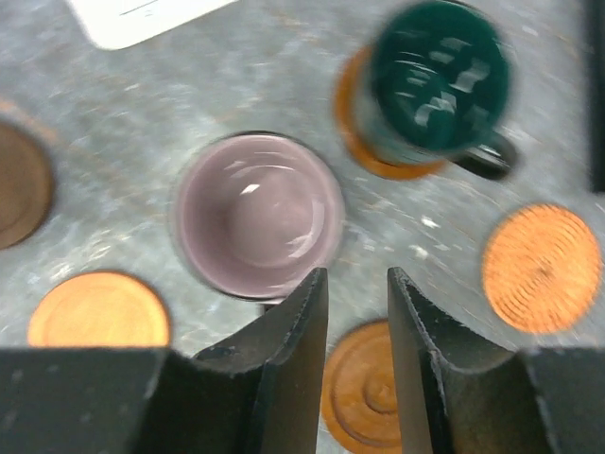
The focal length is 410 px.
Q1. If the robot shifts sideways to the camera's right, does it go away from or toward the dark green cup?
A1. toward

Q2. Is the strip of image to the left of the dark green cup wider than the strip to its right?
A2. yes

